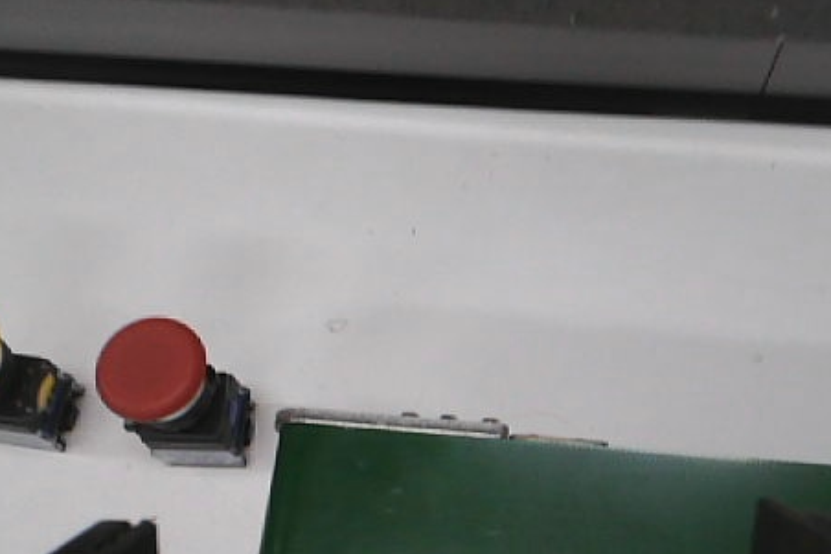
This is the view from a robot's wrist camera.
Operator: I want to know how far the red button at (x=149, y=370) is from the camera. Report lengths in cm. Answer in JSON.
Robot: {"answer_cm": 31.1}
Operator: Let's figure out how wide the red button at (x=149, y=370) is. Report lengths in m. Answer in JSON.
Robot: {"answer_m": 0.037}
